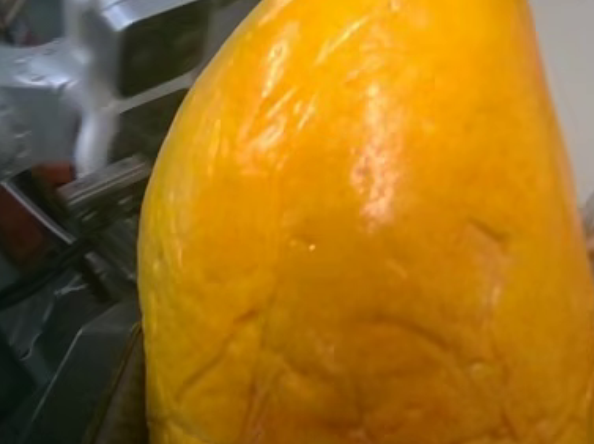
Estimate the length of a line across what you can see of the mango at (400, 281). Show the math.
Physical span ≈ 4.8 cm
Opposite edges: (139, 297), (590, 270)
Span in pixels = sqrt((590 - 139)^2 + (297 - 270)^2) = 452 px
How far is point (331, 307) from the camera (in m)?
0.058
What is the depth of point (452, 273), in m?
0.057
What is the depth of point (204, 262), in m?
0.062
